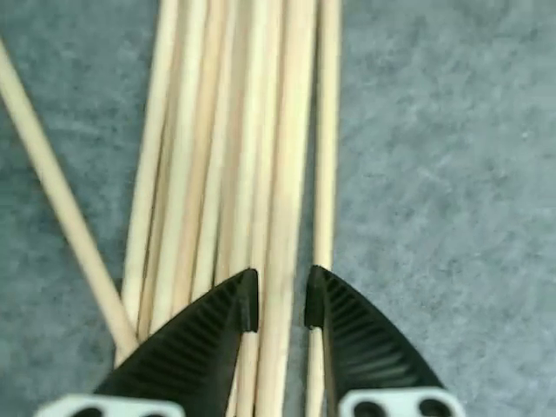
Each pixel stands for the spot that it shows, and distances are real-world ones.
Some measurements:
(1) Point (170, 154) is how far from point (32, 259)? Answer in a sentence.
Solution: The straight-line distance between point (32, 259) and point (170, 154) is 0.054 m.
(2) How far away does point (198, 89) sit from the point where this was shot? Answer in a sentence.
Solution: Point (198, 89) sits 0.119 m from the camera.
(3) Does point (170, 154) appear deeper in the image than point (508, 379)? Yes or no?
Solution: no
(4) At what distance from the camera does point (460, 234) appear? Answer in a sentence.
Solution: The camera is separated from point (460, 234) by 0.136 m.
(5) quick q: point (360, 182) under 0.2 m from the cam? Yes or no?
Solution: yes
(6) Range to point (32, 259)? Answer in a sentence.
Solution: Point (32, 259) sits 0.121 m from the camera.
